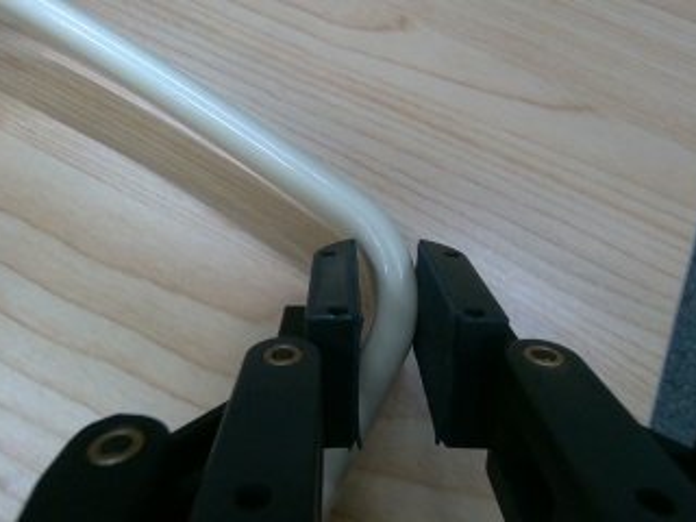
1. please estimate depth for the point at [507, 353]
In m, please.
0.072
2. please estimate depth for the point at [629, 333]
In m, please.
0.130
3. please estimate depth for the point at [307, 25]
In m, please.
0.150
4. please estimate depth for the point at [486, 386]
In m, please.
0.077
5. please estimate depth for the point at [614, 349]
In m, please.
0.128
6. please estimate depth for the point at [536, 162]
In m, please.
0.144
